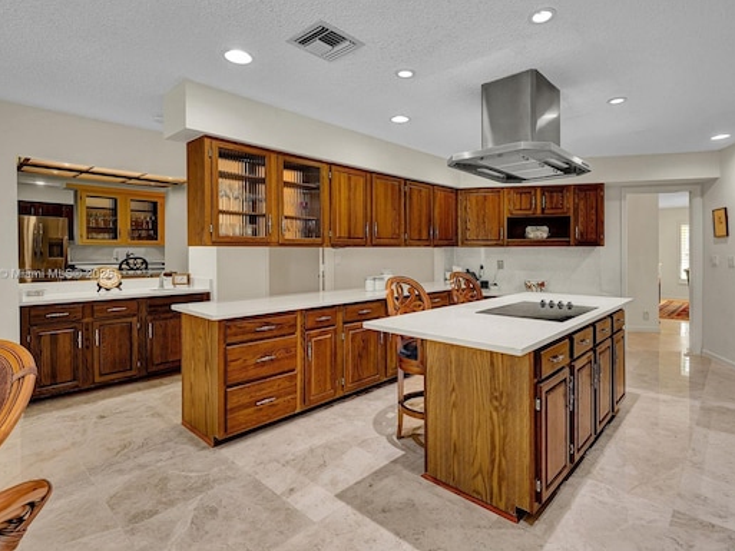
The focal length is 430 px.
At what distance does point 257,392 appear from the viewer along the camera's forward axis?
9.94 feet

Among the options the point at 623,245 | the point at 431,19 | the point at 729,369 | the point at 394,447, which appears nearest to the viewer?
the point at 431,19

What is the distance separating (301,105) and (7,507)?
128 inches

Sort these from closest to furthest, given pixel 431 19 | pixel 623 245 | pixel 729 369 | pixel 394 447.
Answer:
1. pixel 431 19
2. pixel 394 447
3. pixel 729 369
4. pixel 623 245

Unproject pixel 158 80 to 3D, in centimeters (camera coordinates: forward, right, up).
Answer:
(307, -146, 137)

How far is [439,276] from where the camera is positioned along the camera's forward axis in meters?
5.86

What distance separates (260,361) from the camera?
304 cm

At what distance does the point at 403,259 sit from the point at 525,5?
3.51 m

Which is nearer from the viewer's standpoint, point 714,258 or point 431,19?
point 431,19

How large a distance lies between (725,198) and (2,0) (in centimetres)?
633

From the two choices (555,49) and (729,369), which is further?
(729,369)

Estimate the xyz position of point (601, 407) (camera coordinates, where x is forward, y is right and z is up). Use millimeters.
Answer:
(2745, 1548, -872)

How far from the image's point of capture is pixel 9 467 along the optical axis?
2676 millimetres

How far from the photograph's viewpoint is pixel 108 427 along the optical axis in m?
3.25

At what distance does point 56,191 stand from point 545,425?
5288 mm

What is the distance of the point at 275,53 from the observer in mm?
2613

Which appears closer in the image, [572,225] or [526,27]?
[526,27]

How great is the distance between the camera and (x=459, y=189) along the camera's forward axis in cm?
569

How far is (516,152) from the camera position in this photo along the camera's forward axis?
8.79ft

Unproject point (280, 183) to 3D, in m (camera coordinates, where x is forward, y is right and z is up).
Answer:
(3.64, -0.73, 0.77)

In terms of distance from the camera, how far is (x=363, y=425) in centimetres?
316

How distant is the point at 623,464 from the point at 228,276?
333cm

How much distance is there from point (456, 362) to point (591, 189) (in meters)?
3.97
